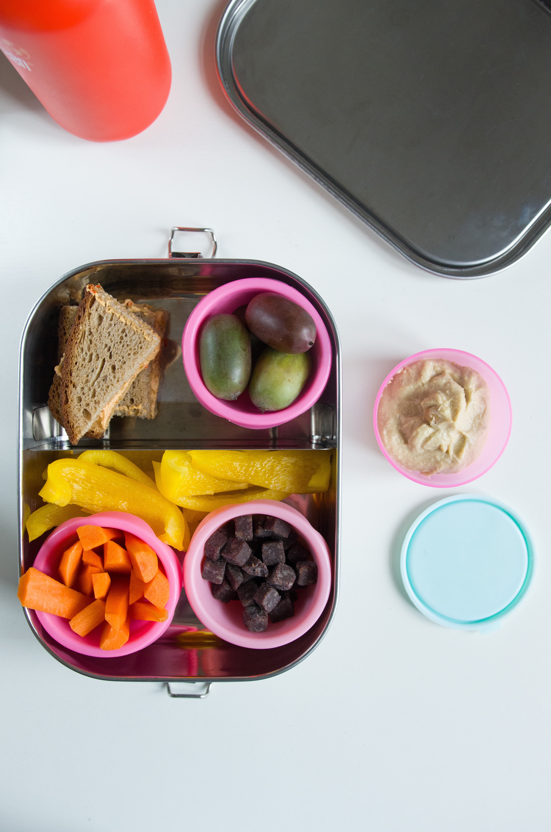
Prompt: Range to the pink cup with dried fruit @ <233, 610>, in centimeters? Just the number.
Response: 30.0

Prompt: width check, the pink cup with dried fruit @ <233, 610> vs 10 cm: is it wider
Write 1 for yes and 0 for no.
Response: 0

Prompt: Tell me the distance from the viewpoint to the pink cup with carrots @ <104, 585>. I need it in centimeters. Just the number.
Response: 27.1

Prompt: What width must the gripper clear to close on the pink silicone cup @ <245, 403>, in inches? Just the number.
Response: 2.7

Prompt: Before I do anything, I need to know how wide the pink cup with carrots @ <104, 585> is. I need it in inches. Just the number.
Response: 2.9

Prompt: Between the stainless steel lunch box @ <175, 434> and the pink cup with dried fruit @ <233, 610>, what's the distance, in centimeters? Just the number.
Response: 9.5

